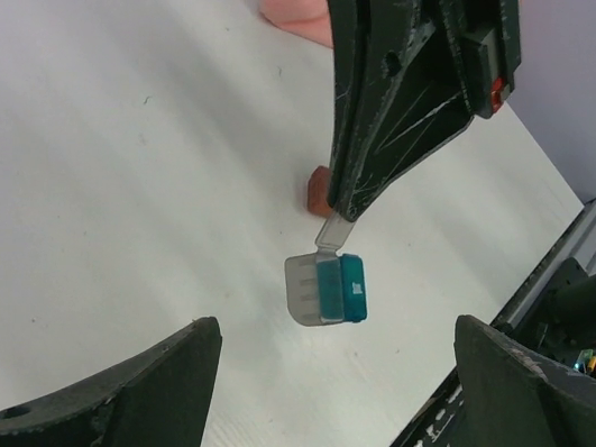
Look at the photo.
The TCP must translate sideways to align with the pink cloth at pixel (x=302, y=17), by 3 cm left.
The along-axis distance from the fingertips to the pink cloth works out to 39 cm.
